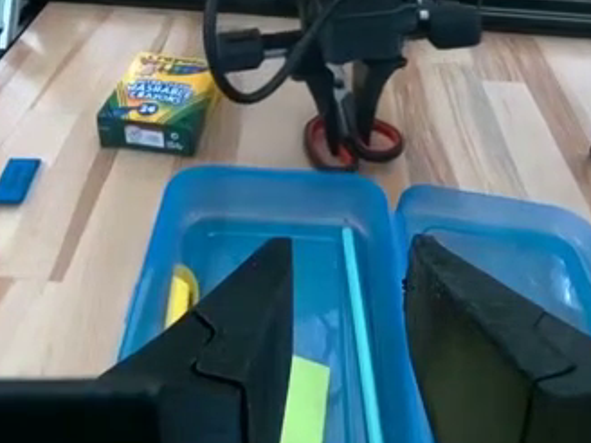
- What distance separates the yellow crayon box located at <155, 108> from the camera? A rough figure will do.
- Somewhere near 44 cm.
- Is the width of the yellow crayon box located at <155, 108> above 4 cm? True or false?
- True.
